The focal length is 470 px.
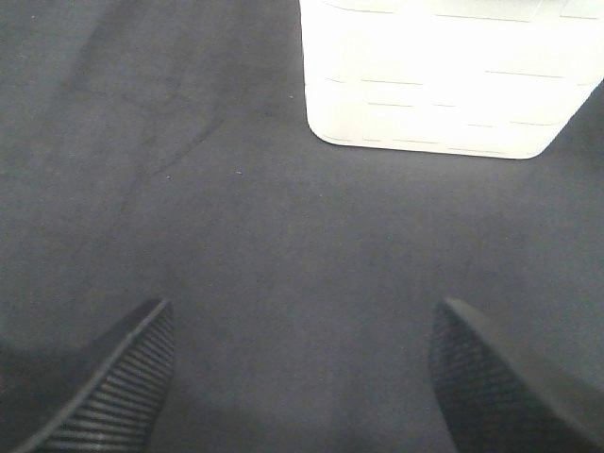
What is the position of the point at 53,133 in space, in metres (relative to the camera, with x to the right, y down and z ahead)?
(-0.223, -0.069, 0.427)

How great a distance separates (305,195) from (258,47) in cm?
19.4

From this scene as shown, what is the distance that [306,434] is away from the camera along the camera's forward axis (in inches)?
11.71

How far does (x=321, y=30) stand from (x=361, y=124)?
0.10 m

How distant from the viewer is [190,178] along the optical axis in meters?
0.40

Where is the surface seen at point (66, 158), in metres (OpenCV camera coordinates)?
(-0.204, -0.045, 0.412)

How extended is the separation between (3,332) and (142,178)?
0.493 ft

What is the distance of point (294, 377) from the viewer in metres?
0.32

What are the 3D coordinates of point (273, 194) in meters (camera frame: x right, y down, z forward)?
(-0.024, -0.013, 0.395)

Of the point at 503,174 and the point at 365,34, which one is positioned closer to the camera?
the point at 365,34

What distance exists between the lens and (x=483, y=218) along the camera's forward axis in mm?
385

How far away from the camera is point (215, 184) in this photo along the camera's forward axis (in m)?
0.40

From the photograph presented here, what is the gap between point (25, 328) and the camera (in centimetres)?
33.1

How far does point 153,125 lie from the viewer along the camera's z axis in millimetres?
434

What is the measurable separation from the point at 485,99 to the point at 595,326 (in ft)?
0.59

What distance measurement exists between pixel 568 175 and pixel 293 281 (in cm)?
25.7

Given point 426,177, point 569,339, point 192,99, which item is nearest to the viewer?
point 569,339

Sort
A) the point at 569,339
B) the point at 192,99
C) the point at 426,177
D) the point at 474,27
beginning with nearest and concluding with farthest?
the point at 474,27 < the point at 569,339 < the point at 426,177 < the point at 192,99

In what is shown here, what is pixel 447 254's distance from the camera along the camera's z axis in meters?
0.37

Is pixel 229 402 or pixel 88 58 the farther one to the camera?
pixel 88 58

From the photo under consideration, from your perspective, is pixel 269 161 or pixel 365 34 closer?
pixel 365 34

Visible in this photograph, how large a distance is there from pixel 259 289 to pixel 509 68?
23.4cm

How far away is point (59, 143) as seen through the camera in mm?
421
